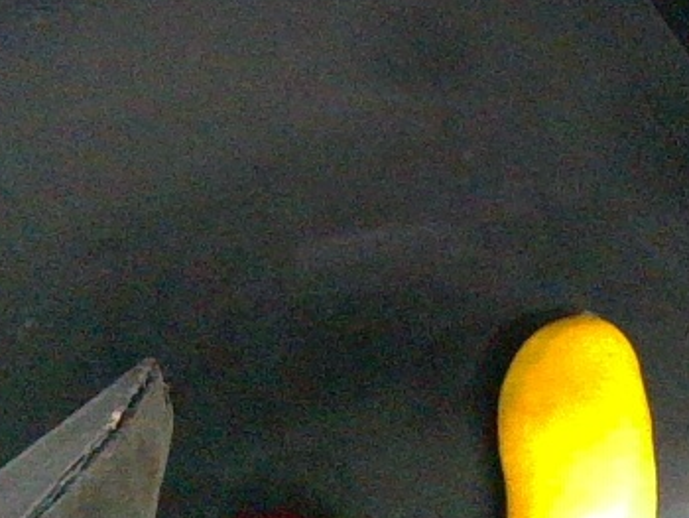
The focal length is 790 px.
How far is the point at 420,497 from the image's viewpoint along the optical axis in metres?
0.34

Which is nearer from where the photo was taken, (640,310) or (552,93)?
(640,310)

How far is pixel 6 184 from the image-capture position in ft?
1.50

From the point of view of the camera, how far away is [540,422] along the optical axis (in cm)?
31.6

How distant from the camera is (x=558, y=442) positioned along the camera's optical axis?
309 millimetres

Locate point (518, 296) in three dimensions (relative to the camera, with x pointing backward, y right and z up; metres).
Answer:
(-0.383, 0.086, -0.018)

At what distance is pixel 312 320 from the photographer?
0.40 meters

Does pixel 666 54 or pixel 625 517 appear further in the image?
pixel 666 54

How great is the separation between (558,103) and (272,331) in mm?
200

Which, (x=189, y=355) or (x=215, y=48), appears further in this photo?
(x=215, y=48)

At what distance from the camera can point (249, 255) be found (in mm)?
416

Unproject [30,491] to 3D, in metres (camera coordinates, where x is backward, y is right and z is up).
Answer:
(-0.078, -0.029, -0.022)

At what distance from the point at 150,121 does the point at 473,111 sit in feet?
0.61

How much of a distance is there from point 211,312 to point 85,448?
0.33 meters

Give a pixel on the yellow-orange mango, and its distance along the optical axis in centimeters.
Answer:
(579, 467), 30.2 centimeters

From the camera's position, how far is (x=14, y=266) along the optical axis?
43.4 cm

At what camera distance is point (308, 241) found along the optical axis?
414 mm

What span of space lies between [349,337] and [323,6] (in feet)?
0.70
